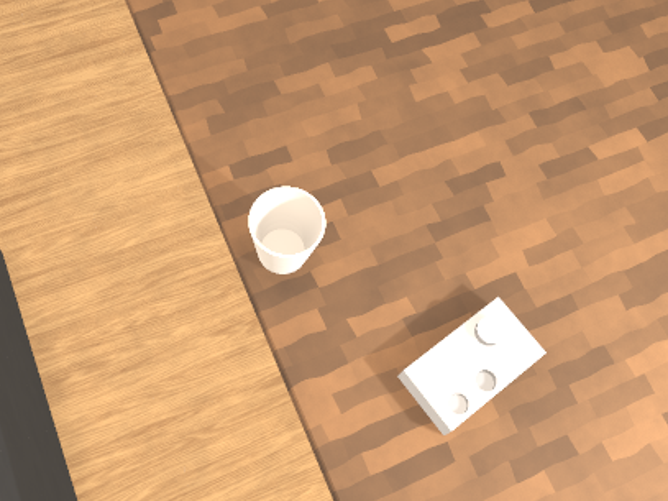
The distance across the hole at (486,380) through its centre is 21 mm.
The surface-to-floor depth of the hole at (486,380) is 9 mm.
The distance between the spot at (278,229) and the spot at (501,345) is 260 mm.
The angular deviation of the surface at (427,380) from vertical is 89 deg.
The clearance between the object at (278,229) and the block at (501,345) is 146 mm.
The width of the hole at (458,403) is 20 mm.
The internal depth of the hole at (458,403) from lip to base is 7 mm.
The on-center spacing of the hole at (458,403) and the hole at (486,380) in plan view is 37 mm.
